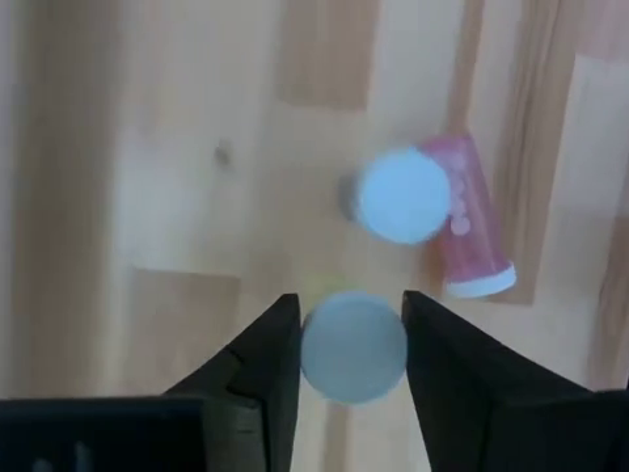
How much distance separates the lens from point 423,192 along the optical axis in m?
0.120

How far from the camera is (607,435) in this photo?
0.135 feet

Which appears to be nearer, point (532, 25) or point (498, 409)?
point (498, 409)

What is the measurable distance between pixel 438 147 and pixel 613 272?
10.4 centimetres

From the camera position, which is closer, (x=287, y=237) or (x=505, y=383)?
(x=505, y=383)

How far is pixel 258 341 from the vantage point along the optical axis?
7.7 cm

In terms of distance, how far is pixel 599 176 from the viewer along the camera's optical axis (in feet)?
0.620

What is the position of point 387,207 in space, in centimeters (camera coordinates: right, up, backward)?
(2.0, 0.8, -12.0)

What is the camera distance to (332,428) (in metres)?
0.189

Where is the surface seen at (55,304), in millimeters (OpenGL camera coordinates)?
(-107, -29, -173)

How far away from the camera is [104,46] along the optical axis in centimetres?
16.5

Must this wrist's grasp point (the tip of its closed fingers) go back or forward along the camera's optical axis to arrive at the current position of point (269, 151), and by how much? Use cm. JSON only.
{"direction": "forward", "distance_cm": 6.5}

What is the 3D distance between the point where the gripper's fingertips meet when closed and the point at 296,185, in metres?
0.081

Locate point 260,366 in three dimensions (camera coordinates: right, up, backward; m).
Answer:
(-0.009, -0.021, -0.068)

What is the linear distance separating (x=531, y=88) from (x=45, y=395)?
244 millimetres

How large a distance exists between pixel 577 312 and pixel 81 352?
220mm

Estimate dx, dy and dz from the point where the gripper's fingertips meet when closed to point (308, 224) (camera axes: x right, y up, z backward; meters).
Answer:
(-0.011, 0.025, -0.070)

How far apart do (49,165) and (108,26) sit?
0.195 feet

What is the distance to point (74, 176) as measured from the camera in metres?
0.169

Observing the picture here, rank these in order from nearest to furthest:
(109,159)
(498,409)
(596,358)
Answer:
1. (498,409)
2. (109,159)
3. (596,358)

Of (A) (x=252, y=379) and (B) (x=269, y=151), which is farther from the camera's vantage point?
(B) (x=269, y=151)

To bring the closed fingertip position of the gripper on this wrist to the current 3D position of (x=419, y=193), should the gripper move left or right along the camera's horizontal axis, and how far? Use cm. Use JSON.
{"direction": "right", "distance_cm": 2.1}

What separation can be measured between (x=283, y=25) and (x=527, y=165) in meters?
0.119

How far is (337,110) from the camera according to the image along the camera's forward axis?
176 mm

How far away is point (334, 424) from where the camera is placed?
7.46 inches

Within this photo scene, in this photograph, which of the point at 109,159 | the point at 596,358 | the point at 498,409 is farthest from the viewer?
the point at 596,358
